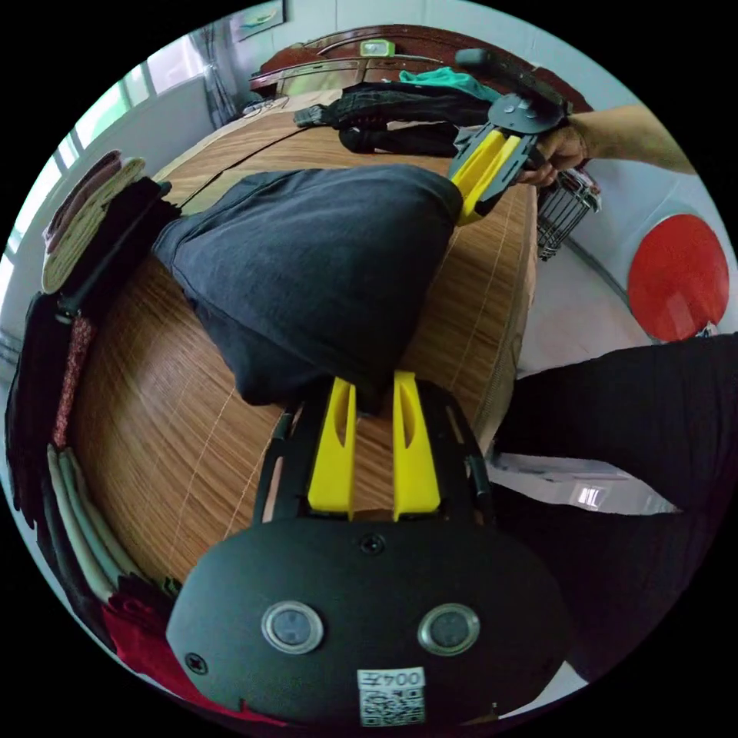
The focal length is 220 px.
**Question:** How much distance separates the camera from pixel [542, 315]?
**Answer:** approximately 104.1 cm

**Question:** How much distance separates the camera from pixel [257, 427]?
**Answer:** approximately 24.0 cm

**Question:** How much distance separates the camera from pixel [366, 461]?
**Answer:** approximately 23.0 cm

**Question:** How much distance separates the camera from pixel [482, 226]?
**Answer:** approximately 32.1 cm

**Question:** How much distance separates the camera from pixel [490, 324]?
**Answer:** approximately 27.4 cm

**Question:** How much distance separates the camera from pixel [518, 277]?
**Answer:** approximately 29.8 cm

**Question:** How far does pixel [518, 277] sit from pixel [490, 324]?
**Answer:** approximately 12.9 cm

